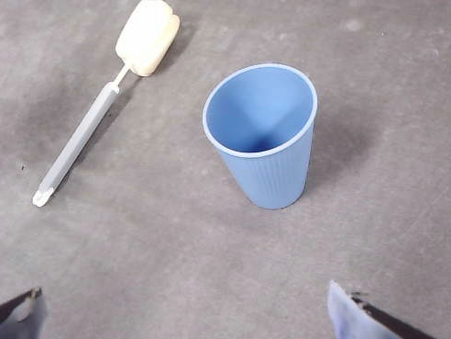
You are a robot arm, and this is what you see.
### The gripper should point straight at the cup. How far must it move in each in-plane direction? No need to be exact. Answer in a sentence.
Before approaching the cup, the arm must first move 6cm right and 3cm up.

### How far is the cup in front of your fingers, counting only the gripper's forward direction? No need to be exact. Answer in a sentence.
For the fingertips to be even with the cup, the arm must advance 24cm.

